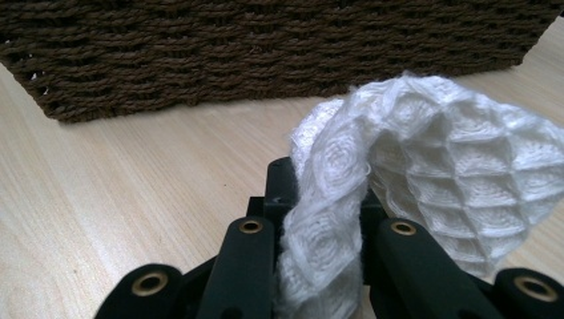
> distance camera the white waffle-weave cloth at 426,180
about 8.8 cm
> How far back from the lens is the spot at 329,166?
about 7.2 cm
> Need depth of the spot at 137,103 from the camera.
about 19.6 cm
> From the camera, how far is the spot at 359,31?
about 19.5 cm
